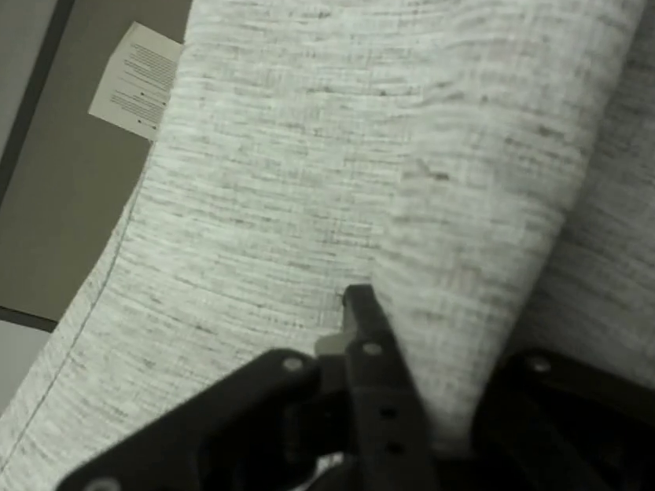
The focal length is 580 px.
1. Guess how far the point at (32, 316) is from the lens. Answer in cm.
165 cm
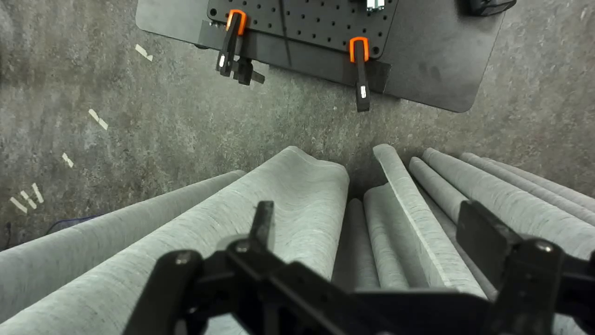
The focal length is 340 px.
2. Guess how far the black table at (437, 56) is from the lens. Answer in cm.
55 cm
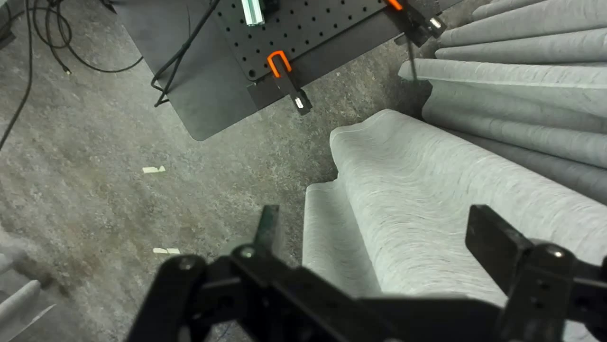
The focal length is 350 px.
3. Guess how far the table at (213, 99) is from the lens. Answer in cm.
61 cm
